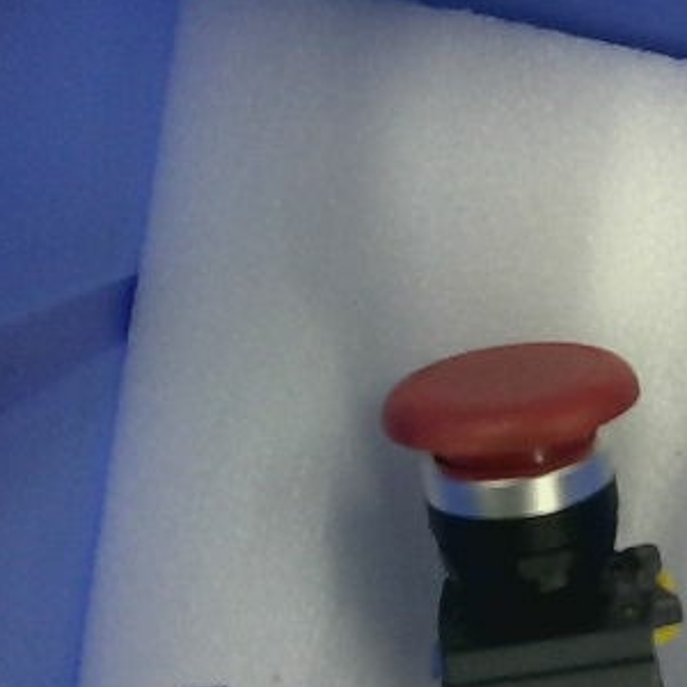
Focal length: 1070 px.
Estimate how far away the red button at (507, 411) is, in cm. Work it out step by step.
Real size ≈ 4.0 cm
Endpoints: (382, 420), (636, 402)
Size in the image = √((636 − 382)² + (420 − 402)²) = 255 px
Depth = focal length × real size ÷ size in the image = 1070 × 4.0 ÷ 255 = 16.8 cm
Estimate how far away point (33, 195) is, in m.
0.13
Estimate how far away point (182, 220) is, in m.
0.18
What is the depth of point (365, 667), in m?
0.19
